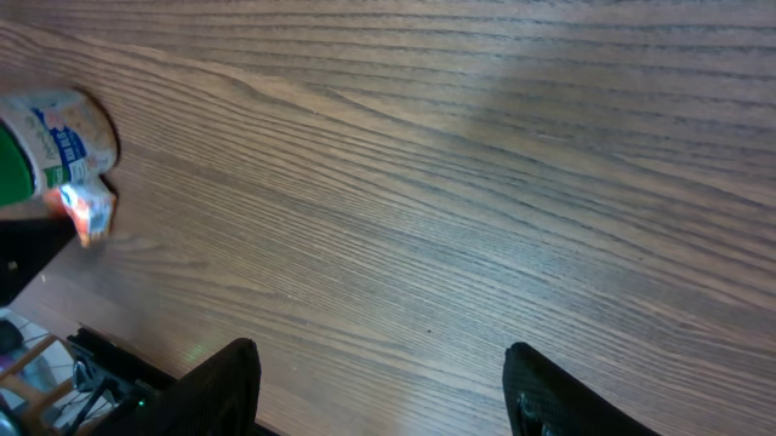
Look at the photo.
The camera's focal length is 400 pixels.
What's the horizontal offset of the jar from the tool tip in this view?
Just about 22.4 centimeters to the left.
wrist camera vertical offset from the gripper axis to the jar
I'd say 0.9 centimeters up.
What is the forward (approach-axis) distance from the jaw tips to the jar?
About 19.0 centimeters.
